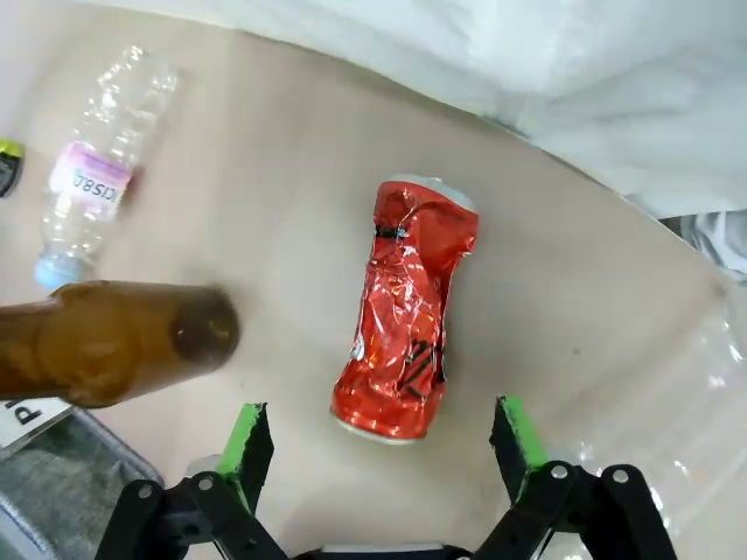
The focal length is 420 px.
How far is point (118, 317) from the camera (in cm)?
14.5
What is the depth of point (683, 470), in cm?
21.0
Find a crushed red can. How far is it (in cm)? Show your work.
Pixel: (388, 393)
Edges: (377, 438), (436, 178)
Size in the image = sqrt((436 - 377)**2 + (438 - 178)**2) = 267 px
Real size ~ 12.6 cm
Depth = focal length * real size / size in the image = 420 * 12.6 / 267 = 19.8 cm
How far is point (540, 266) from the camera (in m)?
0.227
